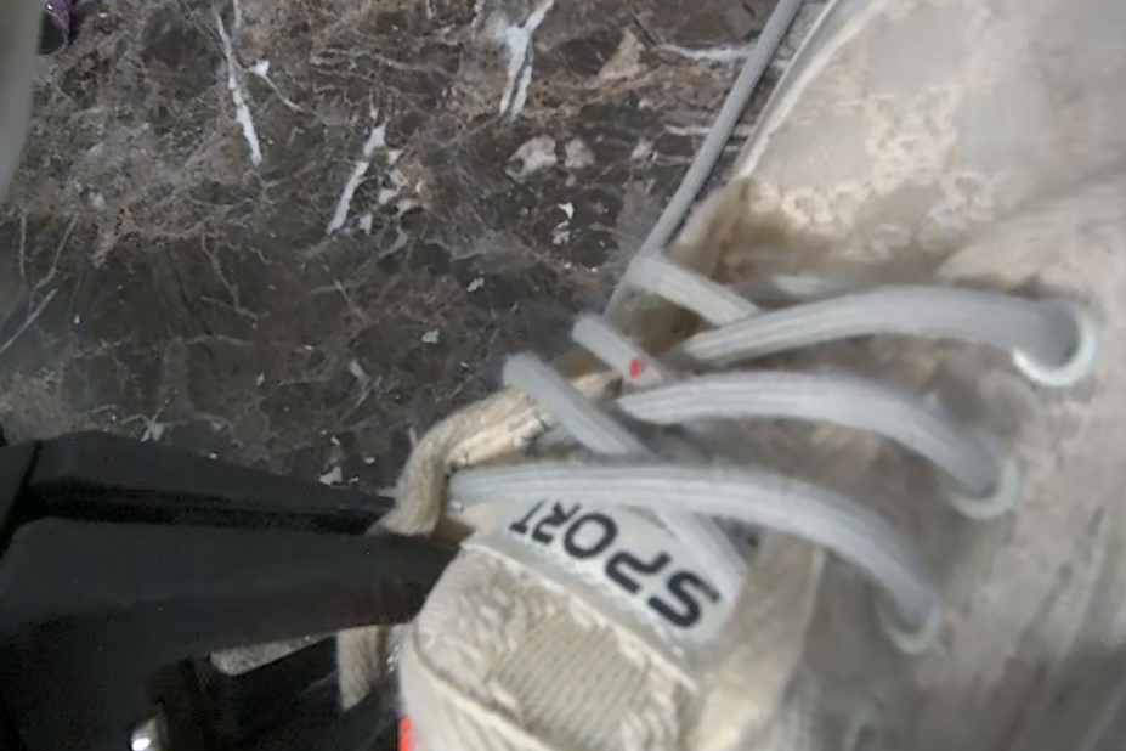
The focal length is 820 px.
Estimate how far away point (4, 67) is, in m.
0.088
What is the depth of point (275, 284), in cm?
29.1
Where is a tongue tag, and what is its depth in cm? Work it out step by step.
Position in the image: (601, 548)
Edge pixels: (591, 595), (636, 512)
Size in the image = √((636 - 591)² + (595 - 512)²) = 94 px
Real size ≈ 1.1 cm
Distance from the camera = focal length × real size / size in the image = 820 × 1.1 / 94 = 9.6 cm
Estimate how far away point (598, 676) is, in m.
0.083
